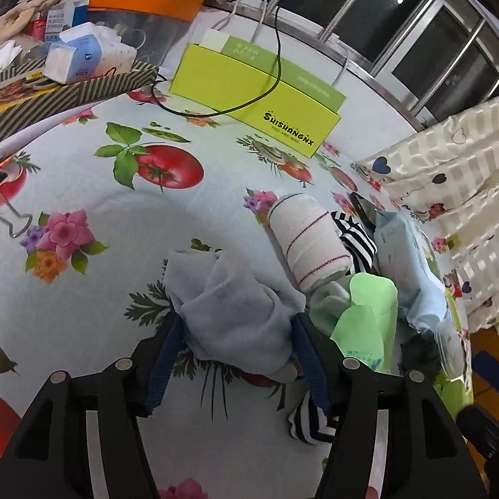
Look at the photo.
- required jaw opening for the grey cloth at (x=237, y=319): 0.07 m
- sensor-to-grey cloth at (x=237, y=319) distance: 0.11 m
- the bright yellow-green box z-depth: 0.29 m
